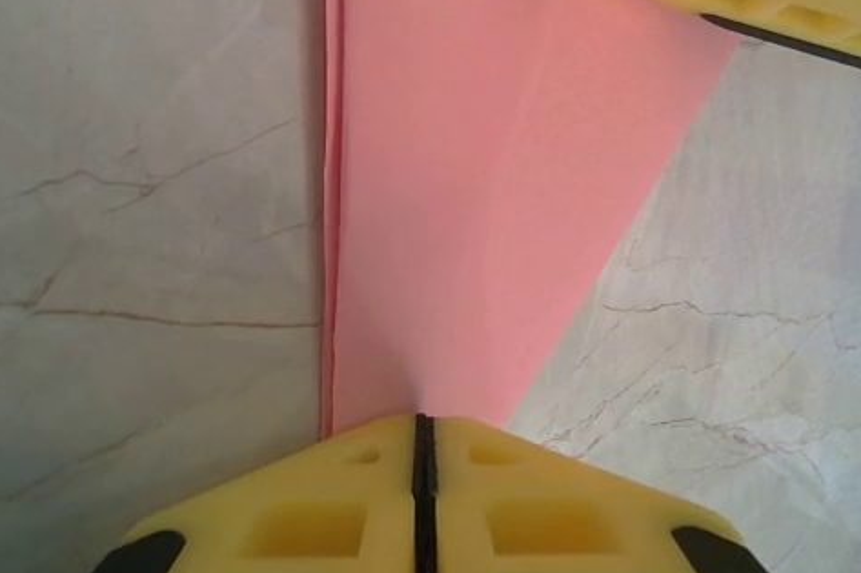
In the left-right direction, how far is the pink paper @ x=523, y=95 from the fingers? [millimeters] Roughly is fine.
right 14 millimeters
remaining end effector advance to the pink paper @ x=523, y=95?
Options: 49 millimeters | 26 millimeters
26 millimeters
